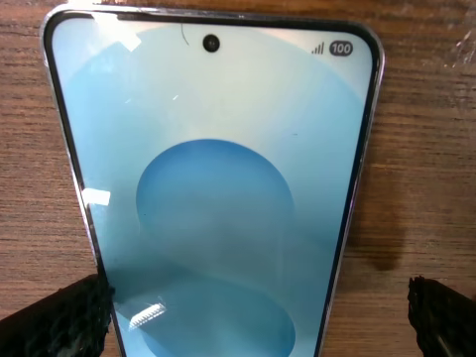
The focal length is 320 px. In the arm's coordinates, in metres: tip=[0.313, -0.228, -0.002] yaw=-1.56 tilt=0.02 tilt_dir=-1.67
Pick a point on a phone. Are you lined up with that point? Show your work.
Phone: at (216, 103)
Going straight down, the gripper lands at: (263, 285)
Gap right in the image ≈ -0.010 m
Gap up in the image ≈ 0.056 m
Image right, in the arm's axes = (cos(yaw), sin(yaw)) = (cos(-1.56), sin(-1.56)) = (0.011, -1.000)
Image up, in the arm's axes = (-sin(yaw), cos(yaw)) = (1.000, 0.011)
Move = gap right · image right + gap up · image up = -0.010 · (0.011, -1.000) + 0.056 · (1.000, 0.011) = (0.056, 0.011) m
New position = tip + move = (0.313, -0.228) + (0.056, 0.011) = (0.369, -0.217) m
Distance to move = √(0.056² + 0.011²) = 0.057 m
Lined up (within 0.02 m)? 0.057 ≥ 0.02, so no
